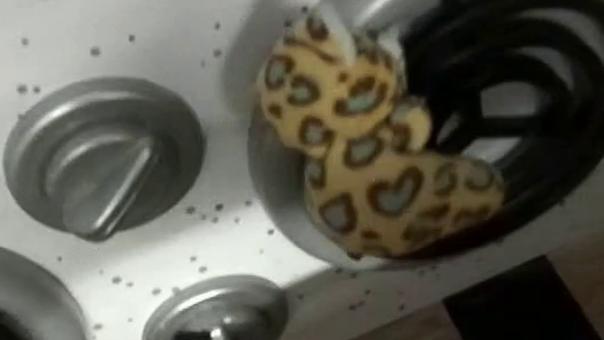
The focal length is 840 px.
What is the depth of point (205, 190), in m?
0.25
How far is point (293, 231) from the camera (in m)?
0.27
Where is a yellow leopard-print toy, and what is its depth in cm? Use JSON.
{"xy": [396, 195], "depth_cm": 19.3}
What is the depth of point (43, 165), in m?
0.22
